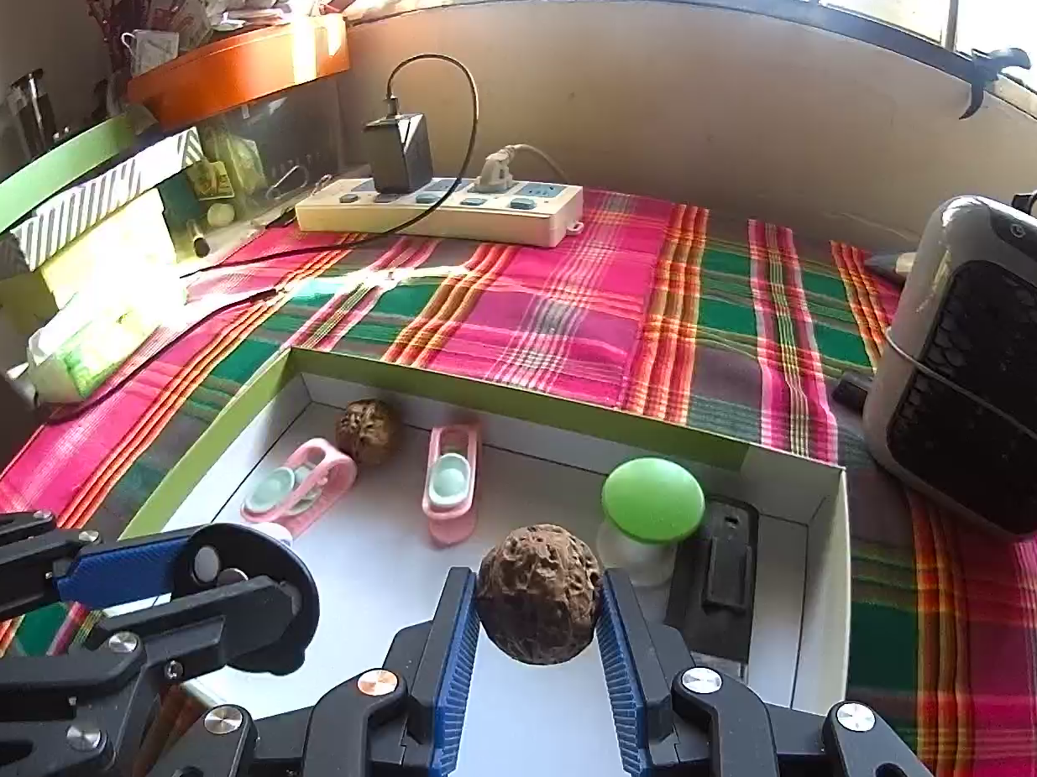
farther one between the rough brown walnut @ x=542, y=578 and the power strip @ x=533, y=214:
the power strip
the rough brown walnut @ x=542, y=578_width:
2.5 centimeters
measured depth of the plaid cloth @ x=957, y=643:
14.1 centimeters
